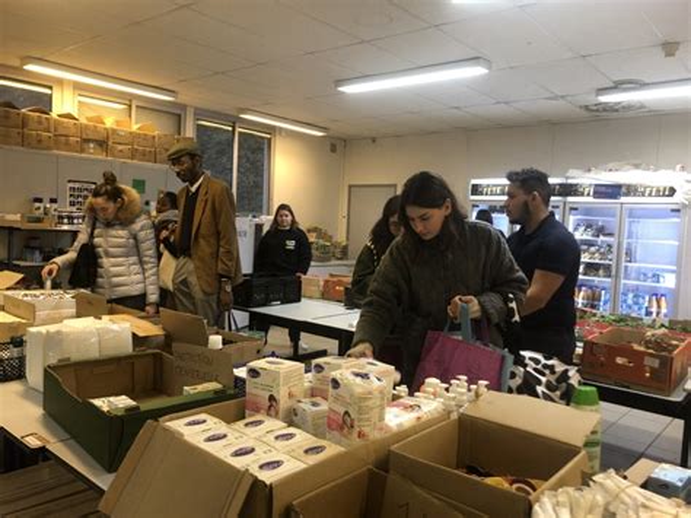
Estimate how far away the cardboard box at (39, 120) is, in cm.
550.0
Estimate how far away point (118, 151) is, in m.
6.156
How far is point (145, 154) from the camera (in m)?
6.340
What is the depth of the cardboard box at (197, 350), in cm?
194.5
